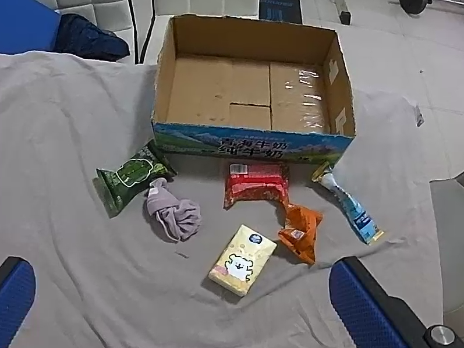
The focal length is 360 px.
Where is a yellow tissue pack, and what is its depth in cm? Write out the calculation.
Location: (241, 261)
Endpoints: (224, 287), (259, 233)
Size in the image = sqrt((259 - 224)^2 + (287 - 233)^2) = 64 px
Physical size ≈ 9.6 cm
Distance = focal length * physical size / size in the image = 360 * 9.6 / 64 = 54.0 cm
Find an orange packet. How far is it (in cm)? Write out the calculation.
Location: (300, 232)
Endpoints: (295, 254), (303, 206)
Size in the image = sqrt((303 - 295)^2 + (254 - 206)^2) = 49 px
Physical size ≈ 7.7 cm
Distance = focal length * physical size / size in the image = 360 * 7.7 / 49 = 56.6 cm
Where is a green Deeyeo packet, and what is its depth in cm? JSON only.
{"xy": [121, 185], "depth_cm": 57.7}
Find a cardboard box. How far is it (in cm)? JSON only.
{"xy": [244, 88], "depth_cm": 70.5}
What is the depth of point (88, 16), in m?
1.209
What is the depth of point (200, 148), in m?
0.607
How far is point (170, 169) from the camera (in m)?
0.611
